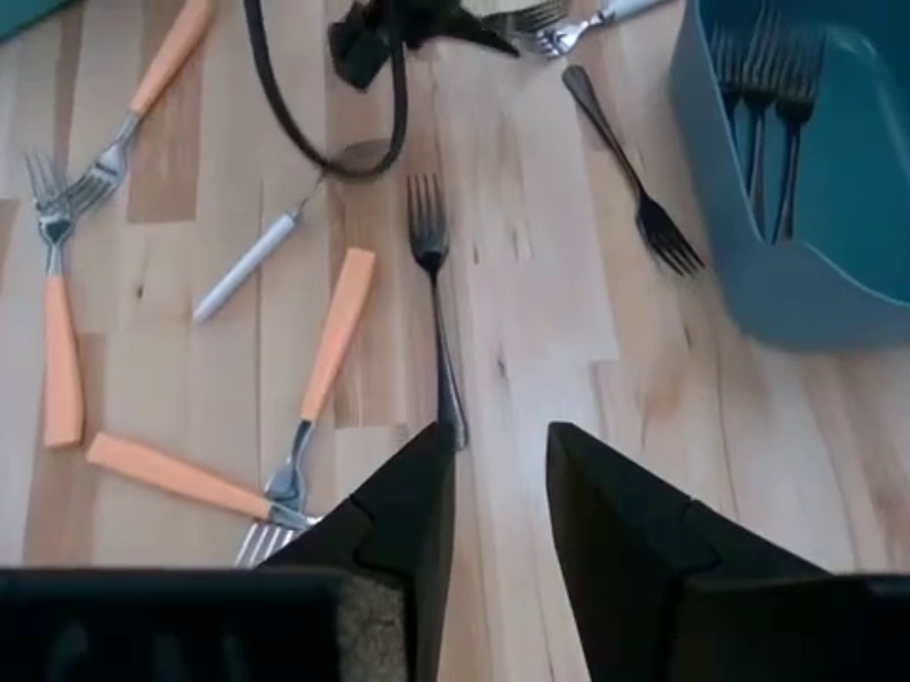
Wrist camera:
shift to point the gripper at the metal fork @ <800, 69>:
right 233 mm / up 86 mm
end effector lateral offset to the silver fork @ <556, 40>:
right 69 mm
required lateral move for the thin dark fork @ <666, 239>:
right
remaining stroke from fingertips to the silver fork @ <556, 40>:
397 mm
tool tip to the thin dark fork @ <666, 239> along axis:
296 mm
Camera frame vertical offset sign from the gripper axis for the silver fork @ <556, 40>:
up
